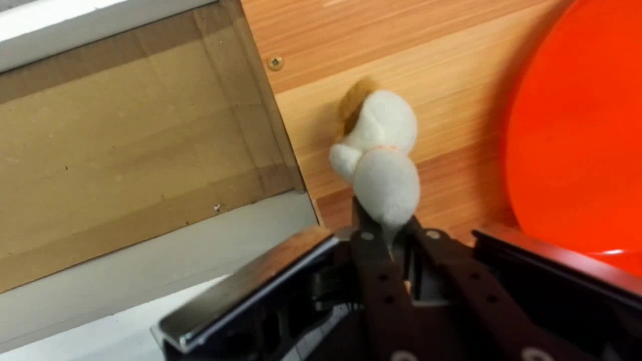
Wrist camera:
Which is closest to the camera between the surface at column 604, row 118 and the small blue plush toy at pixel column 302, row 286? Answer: Small blue plush toy not visible
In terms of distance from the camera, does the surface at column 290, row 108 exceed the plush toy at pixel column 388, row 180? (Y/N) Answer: Y
